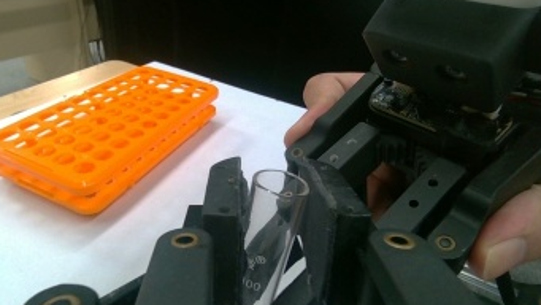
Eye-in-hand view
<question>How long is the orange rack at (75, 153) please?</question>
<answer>239 millimeters</answer>
